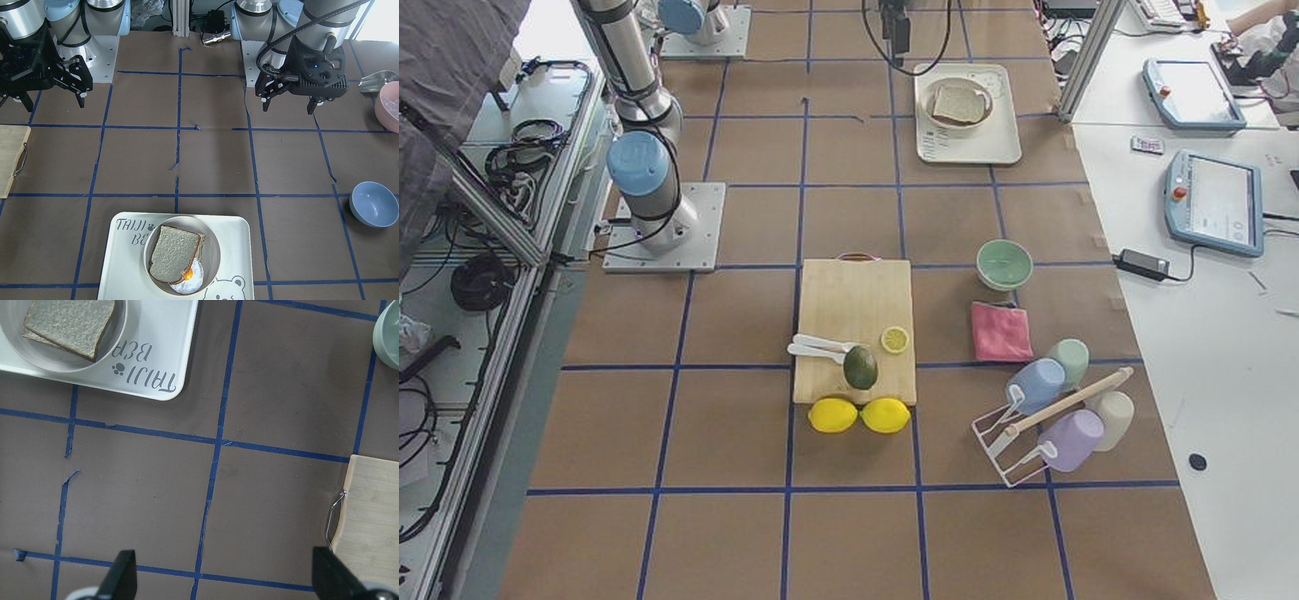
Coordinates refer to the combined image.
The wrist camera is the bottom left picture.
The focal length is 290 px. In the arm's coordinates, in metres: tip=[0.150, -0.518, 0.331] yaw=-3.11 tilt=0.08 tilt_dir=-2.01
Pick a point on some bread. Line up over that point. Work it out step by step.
Bread: pixel (69, 318)
Spot straight below the gripper: (201, 476)
Offset right in the picture ~ -0.188 m
Offset up in the picture ~ 0.244 m
Picture right, in the arm's axes = (cos(yaw), sin(yaw)) = (cos(-3.11), sin(-3.11)) = (-1.000, -0.032)
Picture up, in the arm's axes = (-sin(yaw), cos(yaw)) = (0.032, -1.000)
Move = offset right * picture right + offset up * picture up = -0.188 * (-1.000, -0.032) + 0.244 * (0.032, -1.000) = (0.196, -0.238) m
Goal = tip + move = (0.150, -0.518) + (0.196, -0.238) = (0.346, -0.756) m
Distance to move = sqrt(0.196**2 + (-0.238)**2) = 0.308 m
Already lined up (within 0.02 m)? 0.308 >= 0.02, so no
